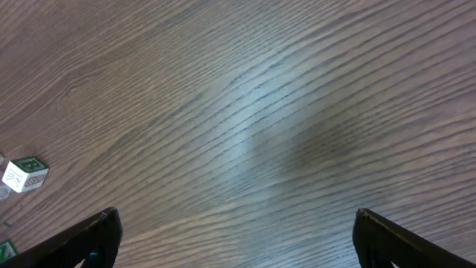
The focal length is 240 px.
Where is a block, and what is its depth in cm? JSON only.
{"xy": [27, 170], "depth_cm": 29.4}
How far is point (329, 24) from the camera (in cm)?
23.0
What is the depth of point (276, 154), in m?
0.253
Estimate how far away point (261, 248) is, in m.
0.267
